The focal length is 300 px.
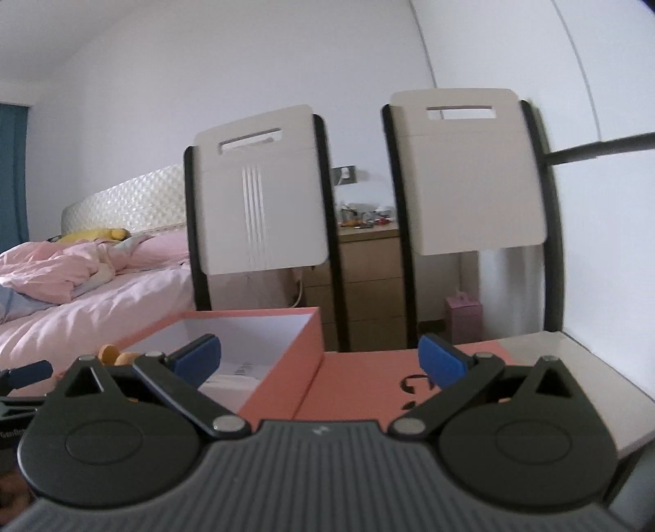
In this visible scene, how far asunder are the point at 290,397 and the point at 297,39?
1.68 m

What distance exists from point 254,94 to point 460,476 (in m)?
1.70

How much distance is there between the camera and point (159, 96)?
1495 millimetres

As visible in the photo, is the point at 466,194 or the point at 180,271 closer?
the point at 466,194

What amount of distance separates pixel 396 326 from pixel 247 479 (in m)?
1.09

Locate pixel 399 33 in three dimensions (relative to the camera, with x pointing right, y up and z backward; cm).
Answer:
(41.3, 120.2, -120.7)

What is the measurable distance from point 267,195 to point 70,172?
7.357 ft

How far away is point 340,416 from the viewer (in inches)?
13.16

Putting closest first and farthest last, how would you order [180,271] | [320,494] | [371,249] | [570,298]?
1. [320,494]
2. [570,298]
3. [180,271]
4. [371,249]

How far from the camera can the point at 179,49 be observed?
142.5 cm

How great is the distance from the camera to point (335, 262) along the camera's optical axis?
0.58 m

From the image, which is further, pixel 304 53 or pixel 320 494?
pixel 304 53

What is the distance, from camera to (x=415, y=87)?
126.0 centimetres

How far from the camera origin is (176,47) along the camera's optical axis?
4.675ft

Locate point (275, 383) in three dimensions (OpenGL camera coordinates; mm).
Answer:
(-47, -125, -305)

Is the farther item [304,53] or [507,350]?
[304,53]

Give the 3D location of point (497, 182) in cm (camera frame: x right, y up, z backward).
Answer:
(34.2, 16.0, -50.2)

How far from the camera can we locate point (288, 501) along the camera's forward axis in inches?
1.38

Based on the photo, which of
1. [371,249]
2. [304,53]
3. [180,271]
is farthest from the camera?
[304,53]

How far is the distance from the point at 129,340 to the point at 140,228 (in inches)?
52.33

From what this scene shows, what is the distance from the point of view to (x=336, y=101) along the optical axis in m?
1.34

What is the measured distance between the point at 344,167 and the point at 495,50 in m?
0.91

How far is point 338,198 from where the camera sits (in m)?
1.42
